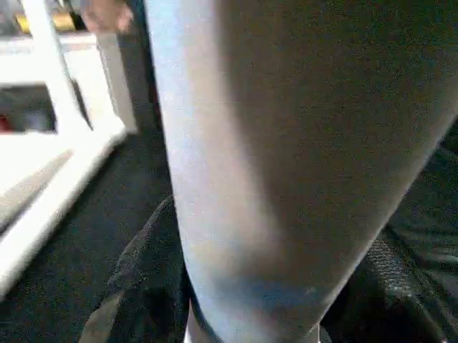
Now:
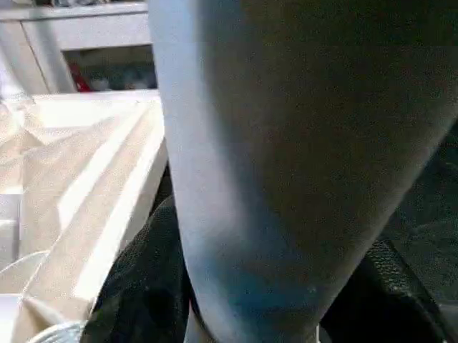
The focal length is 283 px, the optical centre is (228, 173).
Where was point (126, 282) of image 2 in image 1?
on the gripper
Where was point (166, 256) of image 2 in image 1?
on the gripper
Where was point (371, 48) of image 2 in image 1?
on the gripper
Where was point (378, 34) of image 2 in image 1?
on the gripper
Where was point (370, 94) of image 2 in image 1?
on the gripper
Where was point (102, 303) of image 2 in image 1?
on the gripper
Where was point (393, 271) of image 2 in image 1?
on the gripper
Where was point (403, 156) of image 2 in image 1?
on the gripper
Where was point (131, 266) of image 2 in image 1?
on the gripper
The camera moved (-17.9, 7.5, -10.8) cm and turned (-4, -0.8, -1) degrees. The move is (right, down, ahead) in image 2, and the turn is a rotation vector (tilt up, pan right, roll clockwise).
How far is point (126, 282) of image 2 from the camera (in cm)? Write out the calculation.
Match in image 1: it moves with the camera, so can't triangulate
Depth: about 6.6 cm
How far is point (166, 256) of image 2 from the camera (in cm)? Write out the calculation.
Match in image 1: it moves with the camera, so can't triangulate
Depth: about 7.2 cm
